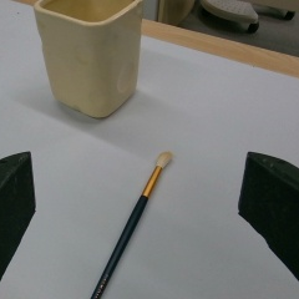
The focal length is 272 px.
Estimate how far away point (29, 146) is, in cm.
27.3
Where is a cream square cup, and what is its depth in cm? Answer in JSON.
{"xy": [90, 56], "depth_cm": 23.3}
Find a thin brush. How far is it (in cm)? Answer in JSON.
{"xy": [132, 227], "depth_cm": 21.2}
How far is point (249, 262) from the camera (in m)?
0.196
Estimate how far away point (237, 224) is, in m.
0.215
